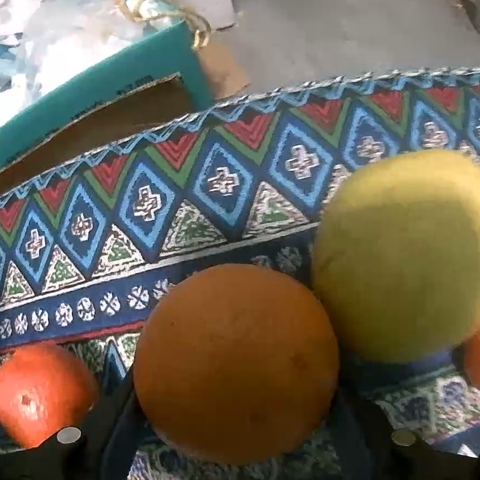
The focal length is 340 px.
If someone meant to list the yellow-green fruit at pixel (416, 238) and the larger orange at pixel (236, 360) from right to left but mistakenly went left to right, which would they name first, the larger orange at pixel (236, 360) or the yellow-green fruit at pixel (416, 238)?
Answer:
the larger orange
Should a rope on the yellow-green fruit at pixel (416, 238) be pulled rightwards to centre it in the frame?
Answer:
no
